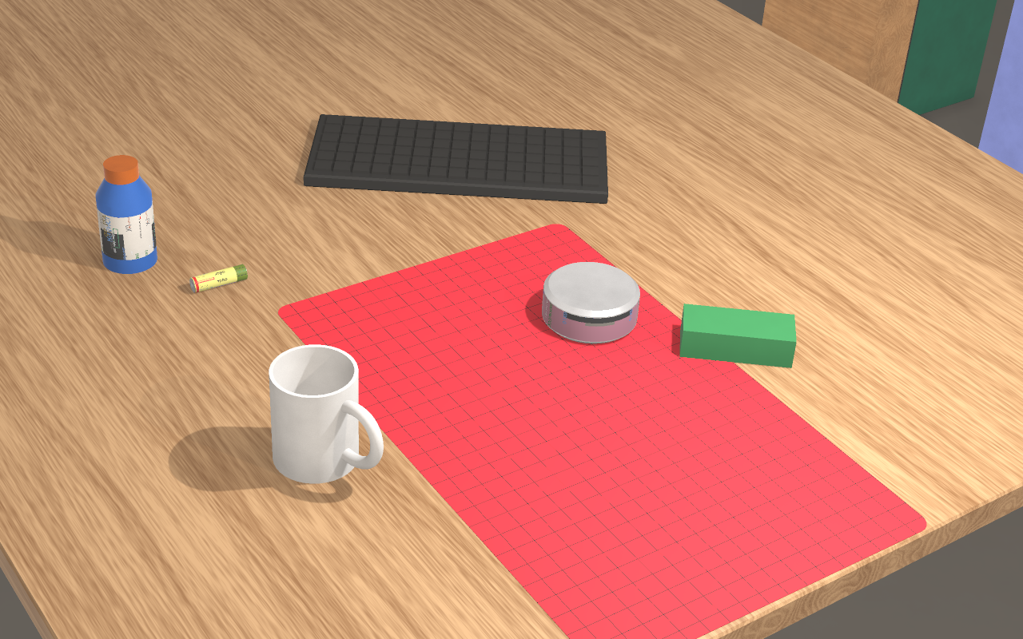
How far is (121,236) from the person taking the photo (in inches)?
56.52

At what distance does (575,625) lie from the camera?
112.9cm

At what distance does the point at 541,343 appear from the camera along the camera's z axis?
1.40 meters

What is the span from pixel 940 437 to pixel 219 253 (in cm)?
66.3

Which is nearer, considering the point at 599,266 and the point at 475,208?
the point at 599,266

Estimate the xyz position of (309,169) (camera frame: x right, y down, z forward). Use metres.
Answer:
(-0.200, -0.148, 1.600)

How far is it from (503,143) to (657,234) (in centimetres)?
20.5

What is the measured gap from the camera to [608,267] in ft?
4.73

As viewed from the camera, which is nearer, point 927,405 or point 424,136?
point 927,405

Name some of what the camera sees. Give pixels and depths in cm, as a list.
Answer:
- battery (218,278): 144.0 cm
- can (591,302): 139.6 cm

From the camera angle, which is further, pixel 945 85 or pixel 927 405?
pixel 945 85

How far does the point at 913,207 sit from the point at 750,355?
34.4cm

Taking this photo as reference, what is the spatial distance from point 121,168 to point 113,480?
0.32m

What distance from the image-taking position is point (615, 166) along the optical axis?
1665mm

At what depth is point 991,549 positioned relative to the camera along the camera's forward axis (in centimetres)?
259.5

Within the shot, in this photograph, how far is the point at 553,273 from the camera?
1430 millimetres

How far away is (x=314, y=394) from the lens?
1.27 m

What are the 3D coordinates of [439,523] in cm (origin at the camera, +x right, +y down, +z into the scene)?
(-5.3, 15.3, 120.8)
